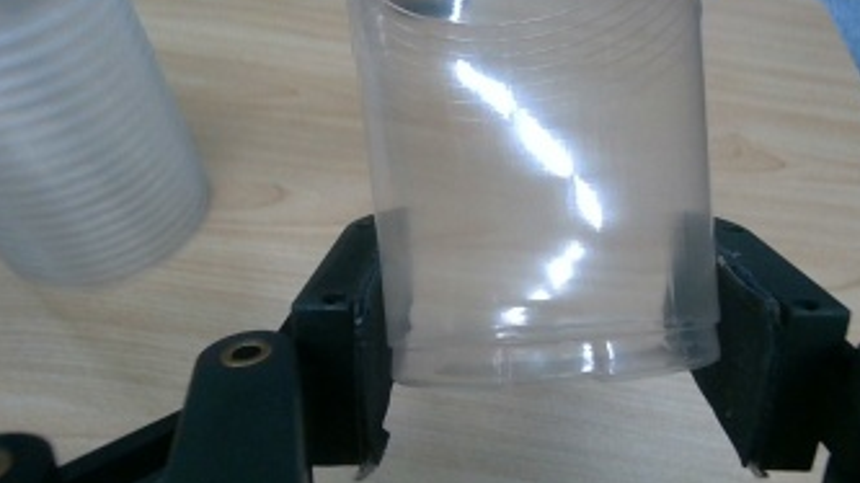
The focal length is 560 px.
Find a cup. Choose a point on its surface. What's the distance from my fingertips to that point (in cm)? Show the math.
Where the fingertips would meet: pixel (529, 262), depth ≈ 11.2 cm
Cup: pixel (528, 45), depth ≈ 7.4 cm
Ahead = object depth - fingertip depth = 7.4 - 11.2 = -3.8 cm
Right of the fingertips ≈ -0.3 cm
Down from the fingertips ≈ -3.1 cm
Straight-line distance = √(ahead² + right² + down²) = √((-3.8)² + (-0.3)² + (-3.1)²) = 4.9 cm
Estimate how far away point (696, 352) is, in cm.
8.0
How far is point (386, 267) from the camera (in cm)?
8.0
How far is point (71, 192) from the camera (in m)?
0.16
